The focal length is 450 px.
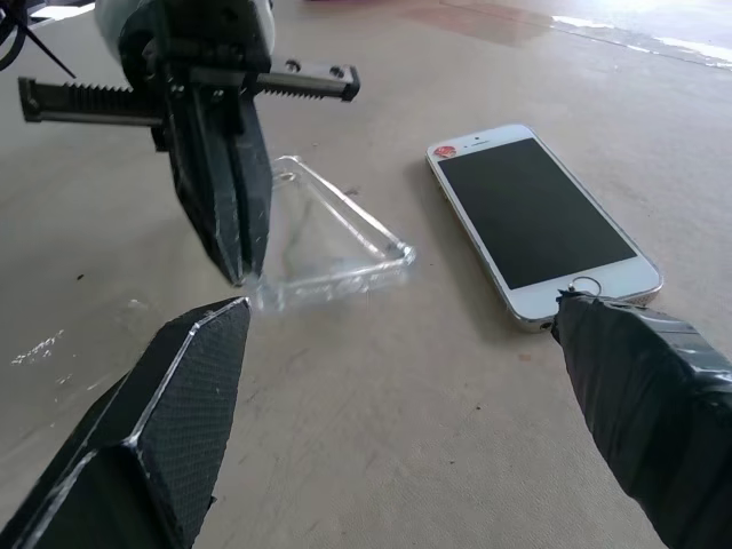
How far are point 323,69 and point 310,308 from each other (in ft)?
0.32

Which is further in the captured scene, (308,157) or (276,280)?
(308,157)

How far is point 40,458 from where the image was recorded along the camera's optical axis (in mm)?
158

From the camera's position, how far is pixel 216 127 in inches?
6.33

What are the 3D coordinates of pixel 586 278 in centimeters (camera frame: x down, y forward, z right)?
(0.2, 16.4, 8.2)

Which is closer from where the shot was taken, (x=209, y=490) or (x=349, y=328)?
(x=209, y=490)

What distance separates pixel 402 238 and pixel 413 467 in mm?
99

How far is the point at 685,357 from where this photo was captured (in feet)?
0.22

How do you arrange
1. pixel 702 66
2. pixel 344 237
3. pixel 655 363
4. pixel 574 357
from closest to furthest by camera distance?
pixel 655 363, pixel 574 357, pixel 344 237, pixel 702 66

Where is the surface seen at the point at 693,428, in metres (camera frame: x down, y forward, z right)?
(0.021, 0.061, 0.046)

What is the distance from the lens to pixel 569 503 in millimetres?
122

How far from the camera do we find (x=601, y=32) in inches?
11.43

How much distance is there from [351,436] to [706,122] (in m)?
0.22

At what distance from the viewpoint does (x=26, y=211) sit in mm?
266

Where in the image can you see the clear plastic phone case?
[326, 245]

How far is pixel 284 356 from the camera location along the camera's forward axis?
0.17 metres

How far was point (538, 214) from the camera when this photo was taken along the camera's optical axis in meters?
0.19
